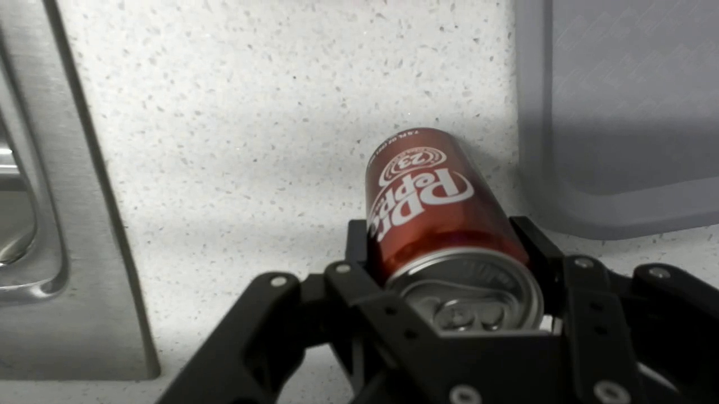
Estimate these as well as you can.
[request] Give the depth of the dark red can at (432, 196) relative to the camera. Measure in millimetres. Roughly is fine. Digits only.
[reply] 146
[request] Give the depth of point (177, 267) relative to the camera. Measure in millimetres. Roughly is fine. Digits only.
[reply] 258
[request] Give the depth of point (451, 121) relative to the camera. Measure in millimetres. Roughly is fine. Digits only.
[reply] 213
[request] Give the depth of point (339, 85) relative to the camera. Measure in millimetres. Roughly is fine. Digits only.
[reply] 204
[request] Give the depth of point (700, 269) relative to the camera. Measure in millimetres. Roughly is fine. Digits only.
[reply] 259
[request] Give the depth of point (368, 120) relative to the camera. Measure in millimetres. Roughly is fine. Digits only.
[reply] 213
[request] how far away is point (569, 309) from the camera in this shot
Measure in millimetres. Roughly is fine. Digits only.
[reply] 92
